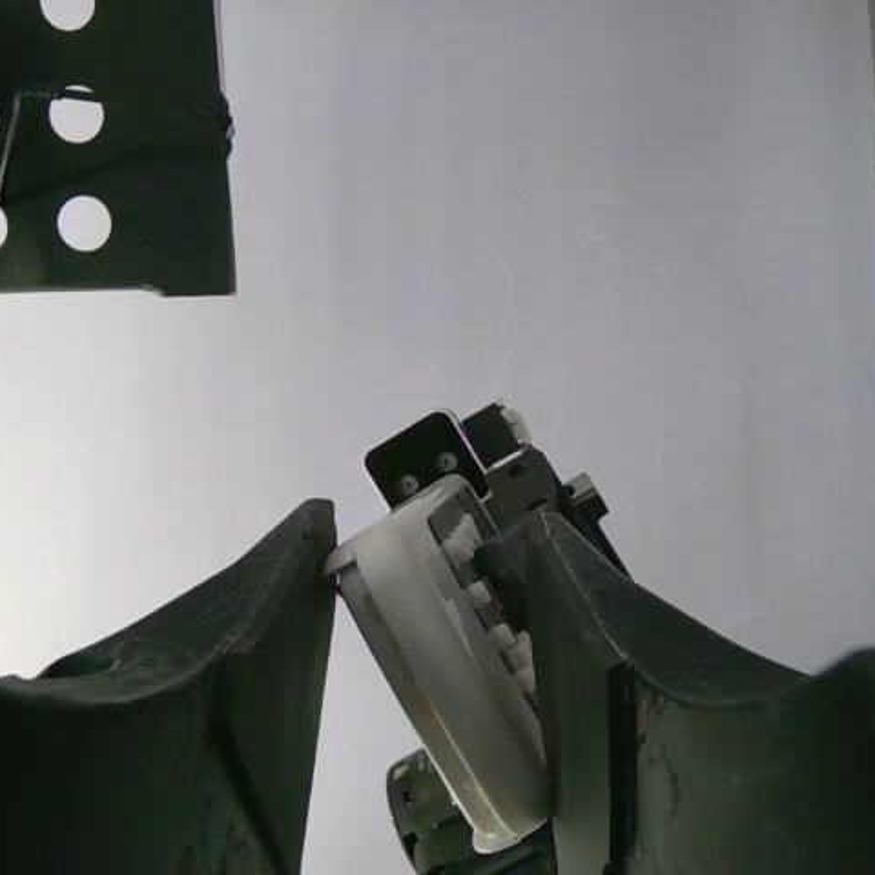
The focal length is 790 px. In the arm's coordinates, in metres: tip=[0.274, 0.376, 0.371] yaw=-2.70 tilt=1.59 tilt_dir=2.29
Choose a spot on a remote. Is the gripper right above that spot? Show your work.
Remote: at (452, 693)
Where the gripper would land: right of the picture
Gap right in the picture ≈ -0.022 m
Gap up in the picture ≈ 0.033 m
Picture right, in the arm's axes = (cos(yaw), sin(yaw)) = (cos(-2.70), sin(-2.70)) = (-0.904, -0.427)
Picture up, in the arm's axes = (-sin(yaw), cos(yaw)) = (0.427, -0.904)
Move = gap right × picture right + gap up × picture up = -0.022 × (-0.904, -0.427) + 0.033 × (0.427, -0.904) = (0.034, -0.020) m
Target = tip + move = (0.274, 0.376) + (0.034, -0.020) = (0.308, 0.356) m
Distance to move = √(0.034² + (-0.020)²) = 0.039 m
Lined up (within 0.02 m)? 0.039 ≥ 0.02, so no
